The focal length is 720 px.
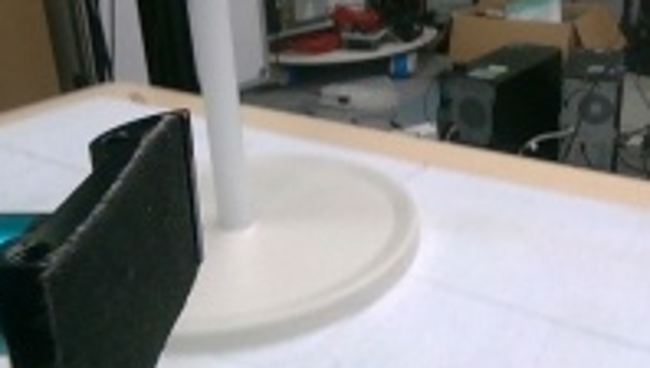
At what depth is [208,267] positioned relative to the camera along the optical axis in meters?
0.378

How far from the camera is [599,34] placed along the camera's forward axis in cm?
263.3

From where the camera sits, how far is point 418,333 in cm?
32.7

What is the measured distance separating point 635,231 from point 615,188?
0.064m

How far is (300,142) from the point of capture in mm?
573

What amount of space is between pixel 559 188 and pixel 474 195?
0.185 ft

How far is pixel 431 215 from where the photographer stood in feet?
1.419

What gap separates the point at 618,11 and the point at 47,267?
10.819 feet

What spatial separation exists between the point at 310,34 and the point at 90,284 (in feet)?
10.298

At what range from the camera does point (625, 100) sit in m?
2.575

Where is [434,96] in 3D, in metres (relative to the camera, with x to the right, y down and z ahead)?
(0.451, -0.356, 2.865)

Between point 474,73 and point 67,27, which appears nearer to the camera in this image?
point 474,73

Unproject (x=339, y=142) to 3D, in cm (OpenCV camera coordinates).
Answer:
(1.3, -3.3, 56.9)

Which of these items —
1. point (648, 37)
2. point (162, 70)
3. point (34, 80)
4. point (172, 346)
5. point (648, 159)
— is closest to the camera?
point (172, 346)

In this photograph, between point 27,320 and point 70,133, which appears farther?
point 70,133

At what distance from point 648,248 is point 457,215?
0.360 ft

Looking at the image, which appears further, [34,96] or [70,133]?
[34,96]

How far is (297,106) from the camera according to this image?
2.887 meters

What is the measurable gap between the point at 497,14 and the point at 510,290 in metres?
2.581

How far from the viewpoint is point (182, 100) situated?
72.4cm

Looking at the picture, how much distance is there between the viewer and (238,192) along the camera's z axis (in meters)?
0.405

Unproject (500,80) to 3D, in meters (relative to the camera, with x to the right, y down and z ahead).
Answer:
(0.433, -0.254, 1.711)

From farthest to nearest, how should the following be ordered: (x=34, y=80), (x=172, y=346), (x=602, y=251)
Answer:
(x=34, y=80)
(x=602, y=251)
(x=172, y=346)
